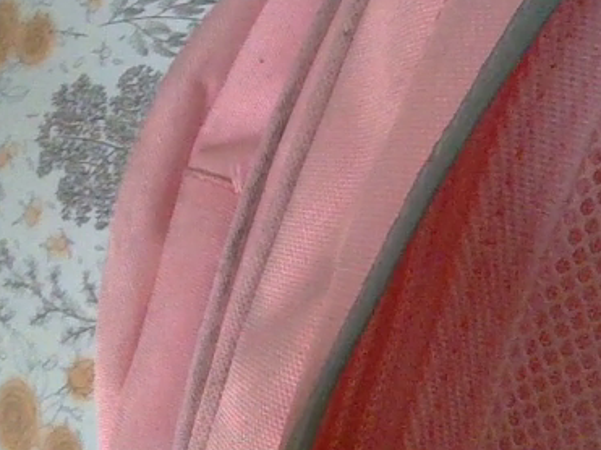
Operator: In this picture, how far from the camera is pixel <42, 361>? A rough figure will do.
Robot: The distance from the camera to pixel <42, 361> is 305 mm.
Operator: What depth does the camera see pixel <478, 314> at? A rough figure will do.
Robot: From the look of it, pixel <478, 314> is 126 mm from the camera.
Operator: Along the viewing direction, how far away is pixel <598, 316>? A rough figure will do.
Robot: Pixel <598, 316> lies at roughly 124 mm from the camera.
Operator: For this image, determine the depth of pixel <25, 170>. A rough figure will do.
Robot: Pixel <25, 170> is at a depth of 333 mm.
